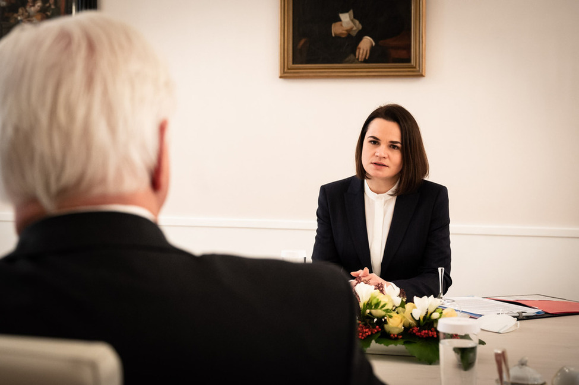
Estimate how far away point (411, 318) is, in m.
1.61
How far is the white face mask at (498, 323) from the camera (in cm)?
201.4
